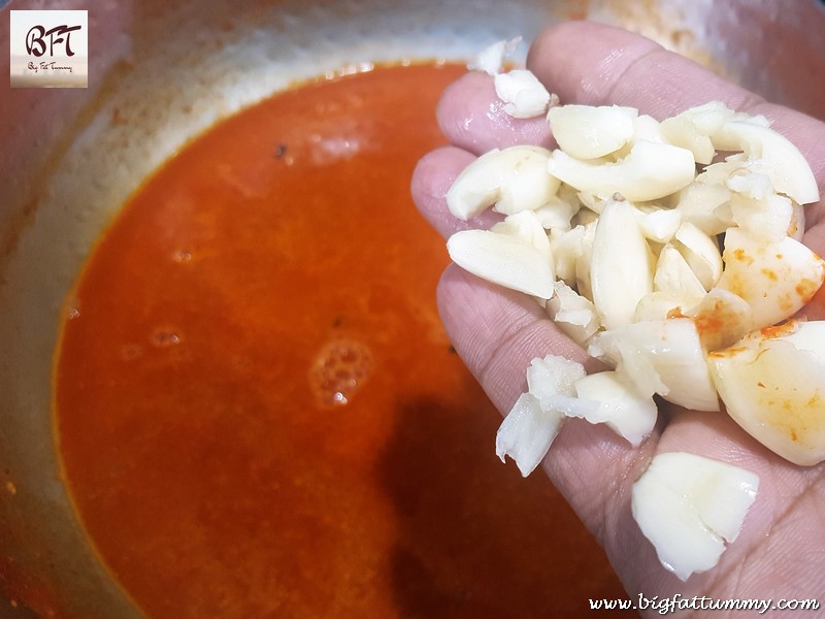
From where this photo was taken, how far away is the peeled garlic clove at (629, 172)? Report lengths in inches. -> around 7.3 in
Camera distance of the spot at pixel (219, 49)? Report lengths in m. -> around 0.274 m
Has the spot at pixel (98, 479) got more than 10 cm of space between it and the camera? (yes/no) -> yes
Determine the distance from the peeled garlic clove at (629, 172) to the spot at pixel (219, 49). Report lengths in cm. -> around 13.5 cm
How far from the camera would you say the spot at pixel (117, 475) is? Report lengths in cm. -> around 21.4 cm
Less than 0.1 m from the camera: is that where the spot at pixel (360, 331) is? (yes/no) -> no
